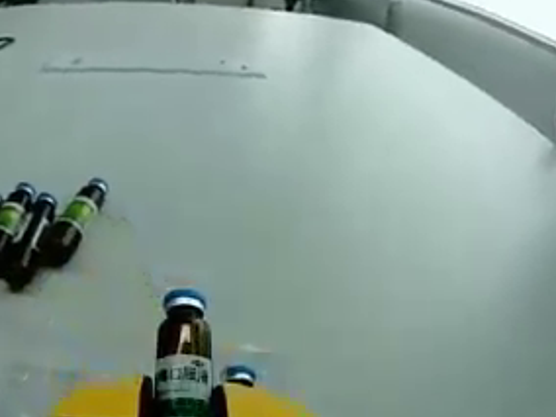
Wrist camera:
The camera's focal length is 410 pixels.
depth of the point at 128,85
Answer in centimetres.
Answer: Approx. 44.4 centimetres
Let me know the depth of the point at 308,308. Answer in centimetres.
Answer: Approx. 21.5 centimetres
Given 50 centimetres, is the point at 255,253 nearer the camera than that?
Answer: Yes
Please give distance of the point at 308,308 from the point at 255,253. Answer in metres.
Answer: Approx. 0.049 metres
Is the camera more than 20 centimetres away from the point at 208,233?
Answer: Yes
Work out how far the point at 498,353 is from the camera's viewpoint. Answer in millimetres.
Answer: Approx. 205 millimetres
